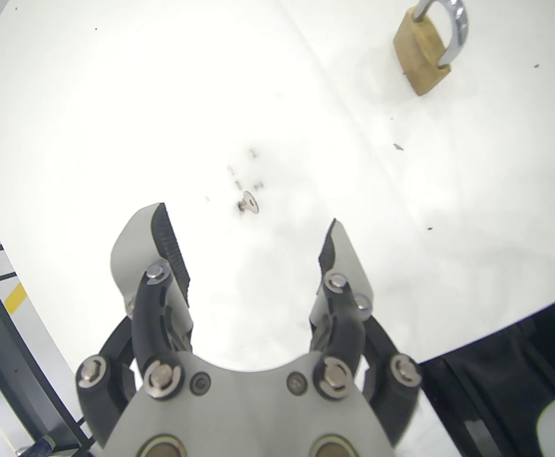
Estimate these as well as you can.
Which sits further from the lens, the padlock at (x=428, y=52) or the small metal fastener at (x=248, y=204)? The small metal fastener, by depth.
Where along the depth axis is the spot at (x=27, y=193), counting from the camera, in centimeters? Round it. The spot at (x=27, y=193) sits about 25 cm away.
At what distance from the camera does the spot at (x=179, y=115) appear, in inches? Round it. The spot at (x=179, y=115) sits about 8 in away.
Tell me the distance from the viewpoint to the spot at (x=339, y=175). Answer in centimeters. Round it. Maybe 18 cm.
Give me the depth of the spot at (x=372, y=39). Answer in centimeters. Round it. It's 16 cm away.
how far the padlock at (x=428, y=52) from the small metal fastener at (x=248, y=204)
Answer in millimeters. Approximately 155 mm.
